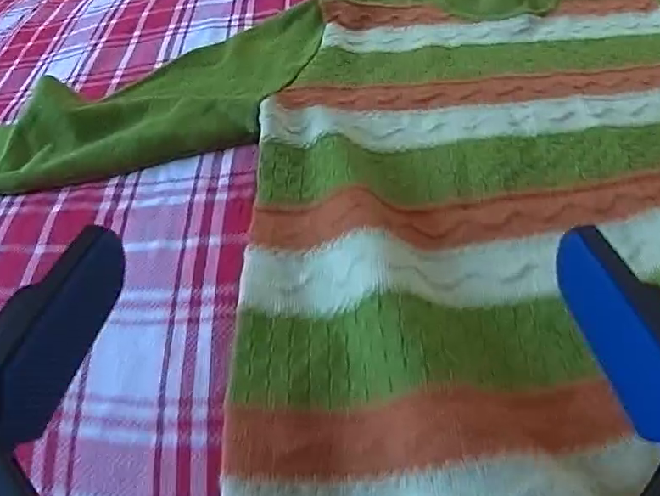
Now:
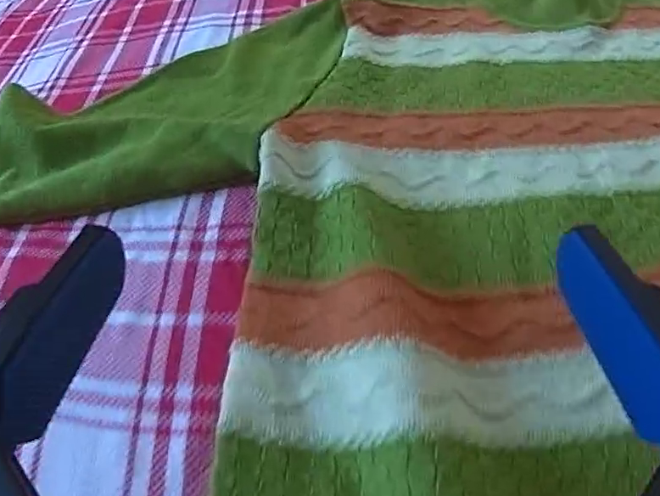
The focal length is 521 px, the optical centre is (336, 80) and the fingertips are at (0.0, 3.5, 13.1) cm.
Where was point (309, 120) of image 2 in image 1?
[296, 93]
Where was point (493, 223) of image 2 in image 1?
[440, 158]
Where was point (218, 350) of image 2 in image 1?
[234, 259]
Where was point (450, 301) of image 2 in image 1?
[409, 211]
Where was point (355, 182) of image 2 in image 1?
[334, 132]
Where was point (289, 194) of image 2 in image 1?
[284, 144]
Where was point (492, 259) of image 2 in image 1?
[440, 182]
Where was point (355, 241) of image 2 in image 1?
[336, 173]
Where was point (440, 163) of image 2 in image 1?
[400, 120]
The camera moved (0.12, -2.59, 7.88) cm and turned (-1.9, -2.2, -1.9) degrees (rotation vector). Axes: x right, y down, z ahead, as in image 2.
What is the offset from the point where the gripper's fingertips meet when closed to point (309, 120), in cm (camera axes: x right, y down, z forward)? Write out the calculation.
Same point in image 1: (296, 93)
Lens distortion: small
Corrected for the turn = (296, 93) rotated by (1.9, 2.2, 1.9) degrees = (316, 75)
Parallax in y = 75 - 120 = -45 px
Pixels from centre = 75 - 80 = -5 px
Depth = (focal length × move down - pixels from centre × move ahead) / parallax = (521 × (-2.59) - (-5) × 7.88) / (-45) = (-1349.39 - (-39.4)) / (-45) = -1309.99 / (-45) = 29.1 cm
Right of the camera = (x - centre x) × depth / focal length = (309 - 336) × 29.1 / 521 = -1.5 cm
Down from the camera = (y - centre y) × depth / focal length = (120 - 80) × 29.1 / 521 = 2.2 cm
From the fingertips = (right, down, depth) - fingertips = (-1.5, 2.2, 29.1) - (0.0, 3.5, 13.1) = (-1.5, -1.3, 16.0) cm
Between the fingers? no
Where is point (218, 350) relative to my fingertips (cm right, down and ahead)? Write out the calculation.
Same point in image 1: (234, 259)
Lens distortion: too large to triangulate
Depth by eye ≈ 19.0 cm
Right of the camera ≈ -4.9 cm
Down from the camera ≈ 11.1 cm
From the fingertips = (right, down, depth) - fingertips = (-4.9, 11.1, 19.0) - (0.0, 3.5, 13.1) = (-4.9, 7.6, 5.9) cm
Between the fingers? no
